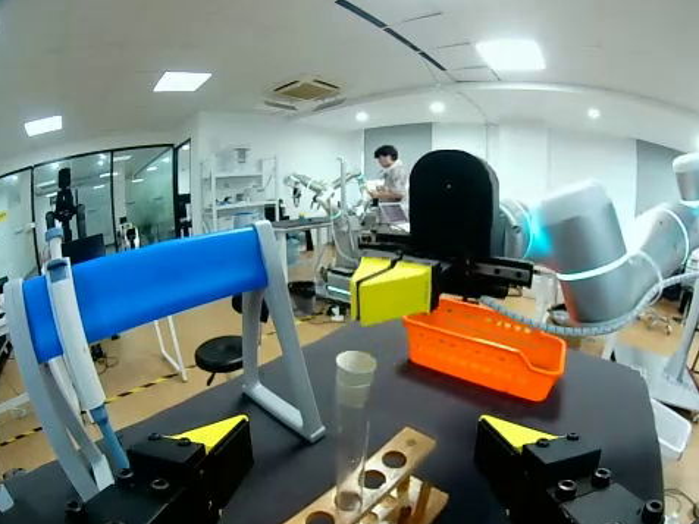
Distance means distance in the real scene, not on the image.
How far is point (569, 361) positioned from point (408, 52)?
3.213 metres

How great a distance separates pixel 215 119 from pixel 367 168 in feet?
10.998

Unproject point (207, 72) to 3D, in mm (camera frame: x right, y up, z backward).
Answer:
(-1586, 2201, -2787)

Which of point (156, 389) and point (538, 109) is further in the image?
point (538, 109)

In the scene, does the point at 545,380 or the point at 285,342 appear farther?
the point at 545,380

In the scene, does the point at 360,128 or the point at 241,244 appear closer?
the point at 241,244

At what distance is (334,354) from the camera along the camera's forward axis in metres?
0.582

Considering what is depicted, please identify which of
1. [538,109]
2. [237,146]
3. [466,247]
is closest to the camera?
[466,247]

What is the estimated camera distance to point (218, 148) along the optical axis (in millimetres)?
4365

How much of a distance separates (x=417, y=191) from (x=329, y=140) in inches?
248.00

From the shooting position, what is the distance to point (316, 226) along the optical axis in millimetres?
3370

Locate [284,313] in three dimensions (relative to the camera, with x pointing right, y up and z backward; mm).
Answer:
(-74, -57, -345)

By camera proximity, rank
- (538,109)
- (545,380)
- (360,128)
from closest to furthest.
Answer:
1. (545,380)
2. (538,109)
3. (360,128)

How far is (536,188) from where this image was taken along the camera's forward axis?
167.96 inches

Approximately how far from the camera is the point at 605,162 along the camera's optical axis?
3.490 m

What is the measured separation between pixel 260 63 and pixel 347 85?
133.7 cm

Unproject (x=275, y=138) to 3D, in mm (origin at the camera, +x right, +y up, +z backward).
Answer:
(-1297, 2201, -5095)

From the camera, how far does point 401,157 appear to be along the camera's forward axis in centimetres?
592.9

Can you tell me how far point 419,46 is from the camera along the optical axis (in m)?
2.491

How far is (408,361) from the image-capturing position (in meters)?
0.551

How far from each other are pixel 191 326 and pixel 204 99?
125.82 inches

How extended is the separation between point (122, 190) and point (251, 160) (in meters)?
2.448

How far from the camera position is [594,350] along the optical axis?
6.329 feet
